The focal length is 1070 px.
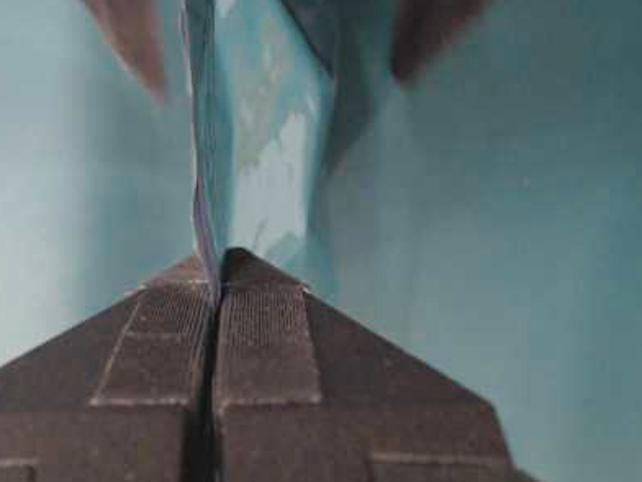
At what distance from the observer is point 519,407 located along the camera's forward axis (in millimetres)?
340

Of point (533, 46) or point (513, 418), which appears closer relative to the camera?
point (533, 46)

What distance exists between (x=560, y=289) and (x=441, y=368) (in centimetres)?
4.3

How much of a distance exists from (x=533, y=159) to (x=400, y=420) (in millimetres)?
228

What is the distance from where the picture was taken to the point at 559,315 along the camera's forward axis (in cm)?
32.8

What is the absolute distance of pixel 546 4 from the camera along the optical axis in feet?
0.950

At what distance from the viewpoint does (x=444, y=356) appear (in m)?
0.331

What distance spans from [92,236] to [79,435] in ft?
0.753

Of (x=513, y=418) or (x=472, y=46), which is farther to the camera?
(x=513, y=418)

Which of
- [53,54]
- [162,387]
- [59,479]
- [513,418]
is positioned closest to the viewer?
[59,479]

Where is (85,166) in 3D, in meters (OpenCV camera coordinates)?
(-0.067, -0.021, 0.301)

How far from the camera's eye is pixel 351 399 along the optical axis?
9.4 centimetres

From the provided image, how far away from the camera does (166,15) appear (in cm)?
28.2

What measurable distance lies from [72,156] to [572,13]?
14.3 centimetres

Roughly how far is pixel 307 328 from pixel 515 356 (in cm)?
22.8

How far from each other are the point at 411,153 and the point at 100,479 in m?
0.232

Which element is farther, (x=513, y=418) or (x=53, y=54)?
(x=513, y=418)

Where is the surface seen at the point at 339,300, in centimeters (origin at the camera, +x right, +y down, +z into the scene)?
(0.6, 1.8, 32.2)

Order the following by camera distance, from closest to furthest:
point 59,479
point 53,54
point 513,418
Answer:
point 59,479 → point 53,54 → point 513,418

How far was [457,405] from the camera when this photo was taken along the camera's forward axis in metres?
0.092

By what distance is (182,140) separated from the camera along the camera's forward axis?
29.9 centimetres

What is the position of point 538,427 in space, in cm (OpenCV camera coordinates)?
(6.8, 5.9, 34.4)

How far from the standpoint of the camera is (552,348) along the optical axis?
33.3cm
